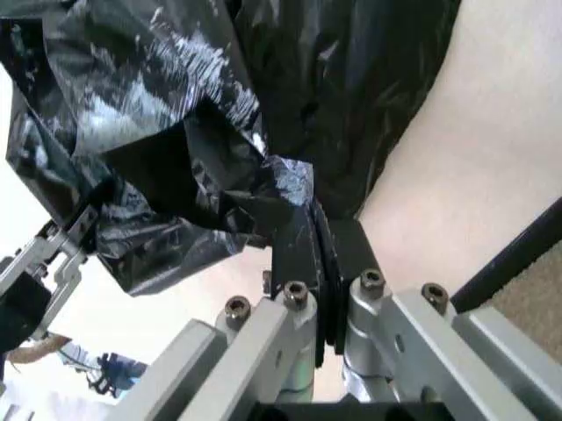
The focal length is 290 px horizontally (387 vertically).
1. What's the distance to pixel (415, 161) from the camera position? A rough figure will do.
386 mm
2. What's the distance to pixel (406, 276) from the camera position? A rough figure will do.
498 mm
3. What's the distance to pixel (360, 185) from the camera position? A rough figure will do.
346 mm
